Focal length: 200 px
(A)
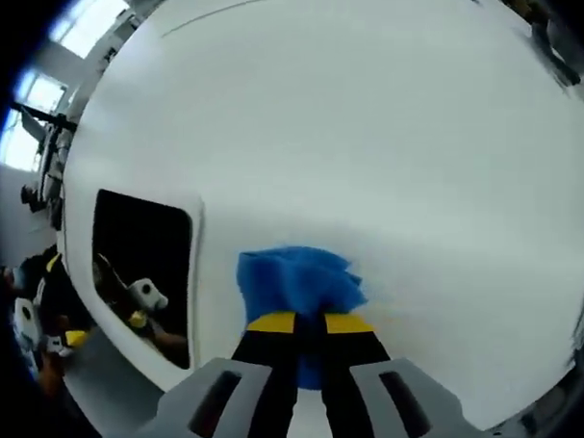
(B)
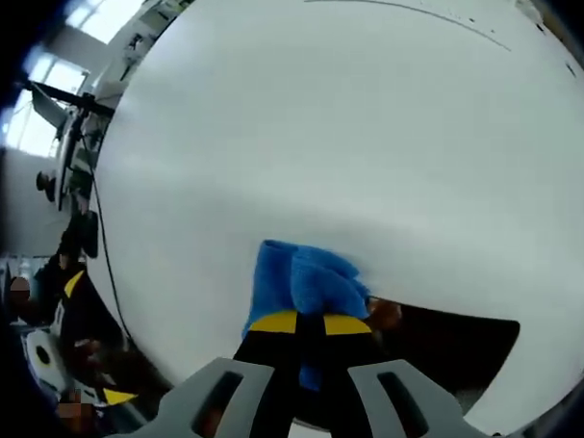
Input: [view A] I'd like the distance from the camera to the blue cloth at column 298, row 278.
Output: About 10.2 cm.
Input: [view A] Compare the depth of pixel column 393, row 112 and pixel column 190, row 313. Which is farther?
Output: Pixel column 190, row 313 is deeper.
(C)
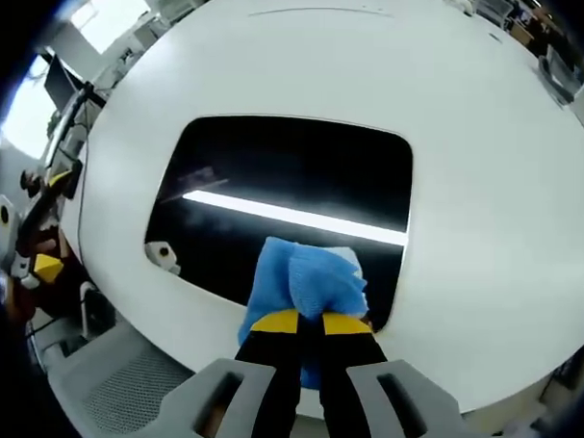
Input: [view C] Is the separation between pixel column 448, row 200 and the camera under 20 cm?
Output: Yes.
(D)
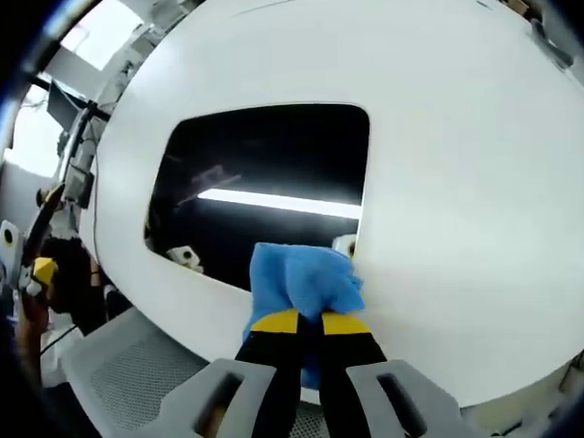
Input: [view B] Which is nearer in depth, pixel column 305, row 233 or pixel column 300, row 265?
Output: It's pixel column 300, row 265.
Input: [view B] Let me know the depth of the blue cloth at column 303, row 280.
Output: Around 10.3 cm.
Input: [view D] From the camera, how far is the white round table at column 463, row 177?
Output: 11.2 cm from the camera.
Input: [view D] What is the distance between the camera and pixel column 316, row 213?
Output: Its depth is about 13.9 cm.
